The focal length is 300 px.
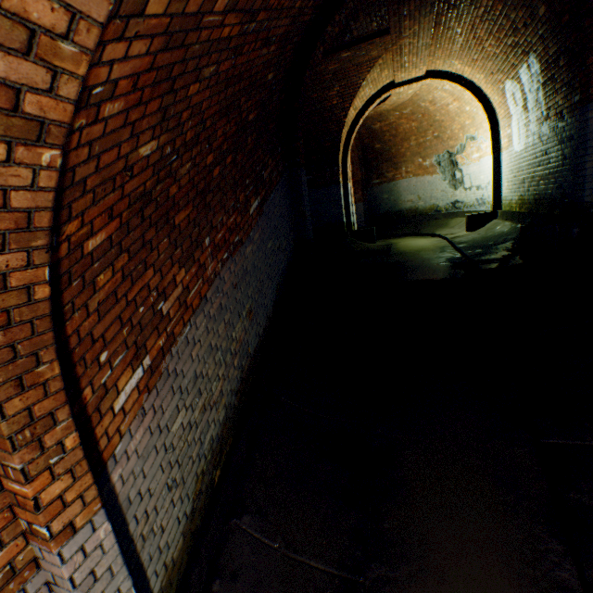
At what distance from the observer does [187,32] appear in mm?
1674

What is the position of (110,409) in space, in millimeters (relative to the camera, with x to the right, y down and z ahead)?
(-1271, 770, 2029)

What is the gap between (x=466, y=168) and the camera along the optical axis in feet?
35.0

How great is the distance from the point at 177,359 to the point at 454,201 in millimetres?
12423

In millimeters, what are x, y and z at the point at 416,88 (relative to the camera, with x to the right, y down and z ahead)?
(3769, -6533, 9312)

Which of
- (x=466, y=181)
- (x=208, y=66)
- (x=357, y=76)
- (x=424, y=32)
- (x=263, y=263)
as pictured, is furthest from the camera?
(x=466, y=181)

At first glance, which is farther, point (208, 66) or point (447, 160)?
point (447, 160)

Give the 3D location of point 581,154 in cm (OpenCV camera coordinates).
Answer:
(406, -203, 422)

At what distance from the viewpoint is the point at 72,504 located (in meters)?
1.59

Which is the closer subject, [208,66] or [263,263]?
[208,66]

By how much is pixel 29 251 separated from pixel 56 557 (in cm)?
156

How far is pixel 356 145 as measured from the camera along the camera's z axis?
502 inches

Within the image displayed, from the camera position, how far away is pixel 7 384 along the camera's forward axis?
1286mm

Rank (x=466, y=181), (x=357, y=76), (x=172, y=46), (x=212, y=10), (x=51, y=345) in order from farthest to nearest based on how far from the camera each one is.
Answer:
1. (x=466, y=181)
2. (x=357, y=76)
3. (x=212, y=10)
4. (x=172, y=46)
5. (x=51, y=345)

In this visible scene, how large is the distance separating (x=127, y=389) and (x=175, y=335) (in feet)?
1.96

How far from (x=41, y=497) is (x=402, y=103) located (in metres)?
13.2

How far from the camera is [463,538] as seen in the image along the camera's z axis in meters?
2.71

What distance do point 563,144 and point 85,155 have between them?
6950mm

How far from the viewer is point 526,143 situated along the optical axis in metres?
6.56

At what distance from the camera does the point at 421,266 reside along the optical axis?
6414mm

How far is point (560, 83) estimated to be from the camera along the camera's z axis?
4961 millimetres

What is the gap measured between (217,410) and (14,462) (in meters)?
1.91
